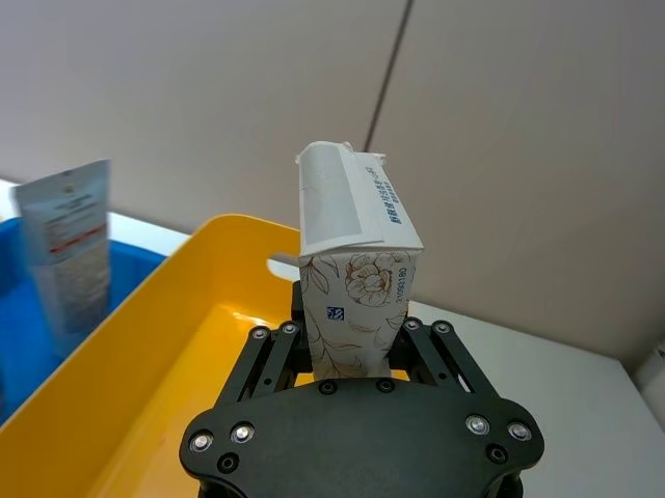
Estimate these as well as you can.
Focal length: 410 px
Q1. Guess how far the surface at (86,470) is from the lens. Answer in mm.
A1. approximately 268 mm

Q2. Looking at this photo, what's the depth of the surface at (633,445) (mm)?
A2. approximately 453 mm

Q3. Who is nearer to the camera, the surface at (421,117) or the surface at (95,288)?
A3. the surface at (95,288)

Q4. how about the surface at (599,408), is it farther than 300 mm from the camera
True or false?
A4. true

